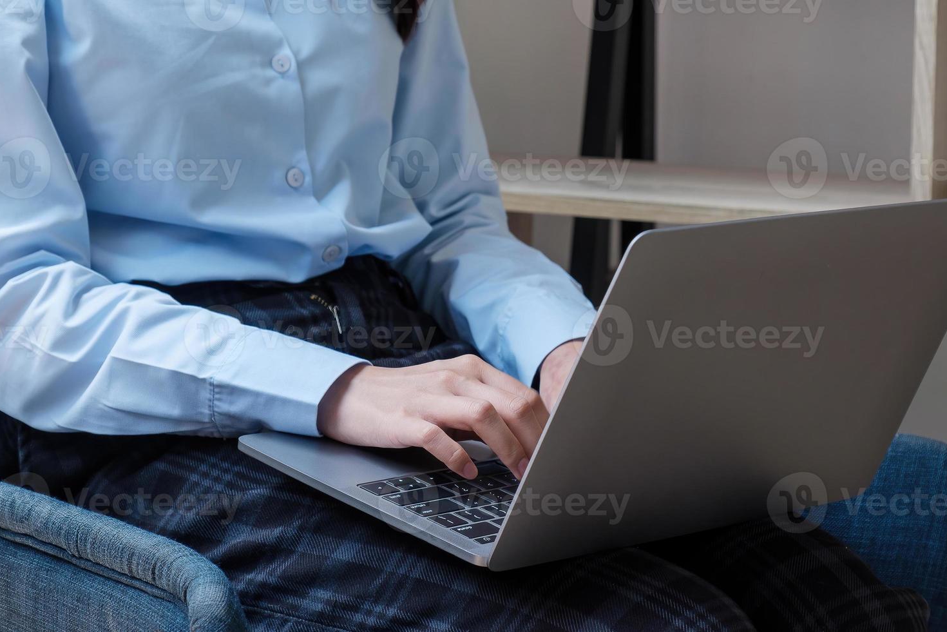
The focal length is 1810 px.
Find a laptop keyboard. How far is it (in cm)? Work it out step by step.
Position in the image: (455, 498)
Endpoints: (358, 485), (508, 503)
Size in the image = √((508 − 358)² + (503 − 485)²) = 151 px
Actual size ≈ 8.5 cm
Depth = focal length × actual size / size in the image = 1810 × 8.5 / 151 = 101.9 cm
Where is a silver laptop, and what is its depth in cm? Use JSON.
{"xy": [701, 391], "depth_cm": 95.4}
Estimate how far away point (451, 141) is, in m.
1.409
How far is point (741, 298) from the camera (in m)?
0.929
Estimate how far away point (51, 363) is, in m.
1.088
